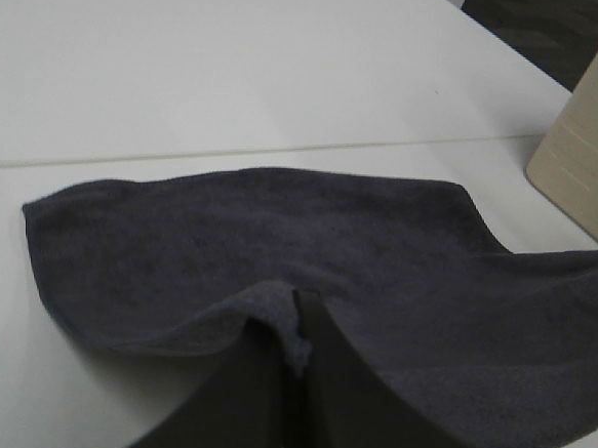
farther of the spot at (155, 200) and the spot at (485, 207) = The spot at (485, 207)
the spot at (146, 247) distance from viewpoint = 13.1 inches
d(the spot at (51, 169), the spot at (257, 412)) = 13.5 inches
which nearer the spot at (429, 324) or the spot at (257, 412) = The spot at (257, 412)
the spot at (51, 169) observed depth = 14.2 inches
